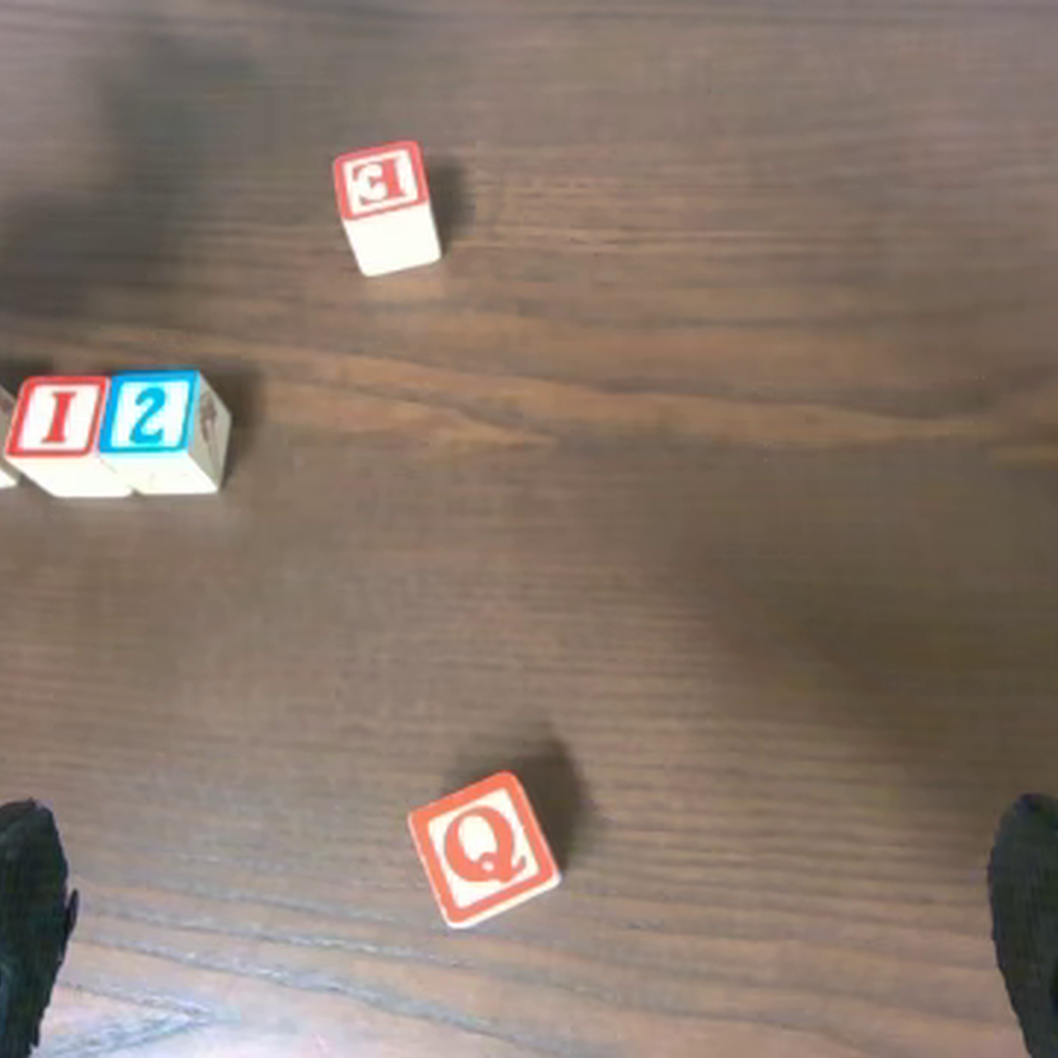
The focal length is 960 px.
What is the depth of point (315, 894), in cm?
26.9
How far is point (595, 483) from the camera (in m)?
0.309
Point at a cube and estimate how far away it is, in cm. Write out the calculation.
Location: (383, 189)
Endpoints: (373, 147), (399, 268)
Apparent size = sqrt((399 - 373)^2 + (268 - 147)^2) = 124 px
True size ≈ 4.1 cm
Distance from the camera = focal length * true size / apparent size = 960 * 4.1 / 124 = 31.7 cm
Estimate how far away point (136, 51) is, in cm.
40.5
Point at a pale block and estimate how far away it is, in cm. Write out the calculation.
Location: (166, 415)
Endpoints: (104, 433), (230, 433)
Apparent size = 230 - 104 = 126 px
True size ≈ 3.9 cm
Distance from the camera = focal length * true size / apparent size = 960 * 3.9 / 126 = 29.7 cm
